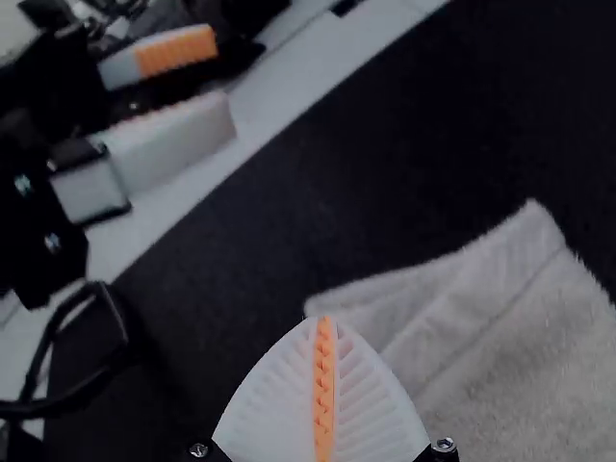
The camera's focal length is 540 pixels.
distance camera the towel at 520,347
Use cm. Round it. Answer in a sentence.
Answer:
It's 17cm away.
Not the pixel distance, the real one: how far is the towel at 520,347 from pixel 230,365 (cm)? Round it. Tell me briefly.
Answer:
About 16cm apart.
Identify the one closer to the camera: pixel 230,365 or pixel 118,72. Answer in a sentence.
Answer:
Pixel 118,72 sits closer.
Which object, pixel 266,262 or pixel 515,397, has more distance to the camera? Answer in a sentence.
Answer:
Pixel 266,262 is the more distant one.
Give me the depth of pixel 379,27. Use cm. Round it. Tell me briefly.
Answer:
Around 42cm.
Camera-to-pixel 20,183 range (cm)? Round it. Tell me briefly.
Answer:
About 13cm from the camera.
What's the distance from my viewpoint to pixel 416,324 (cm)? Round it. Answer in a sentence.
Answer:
The camera is 20cm from pixel 416,324.
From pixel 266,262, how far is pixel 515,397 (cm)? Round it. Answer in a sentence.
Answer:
It's about 18cm.
